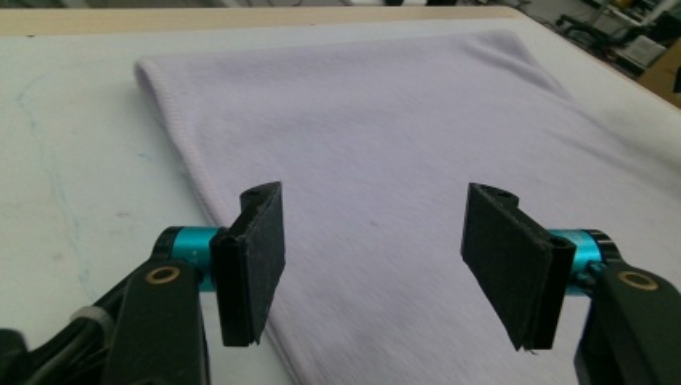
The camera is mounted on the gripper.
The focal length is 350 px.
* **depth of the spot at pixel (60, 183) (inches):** 5.8
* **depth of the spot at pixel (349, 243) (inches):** 6.6
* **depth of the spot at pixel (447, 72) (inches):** 12.7
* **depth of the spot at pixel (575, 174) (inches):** 10.4
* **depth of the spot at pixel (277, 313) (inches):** 5.4
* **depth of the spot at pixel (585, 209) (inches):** 9.3
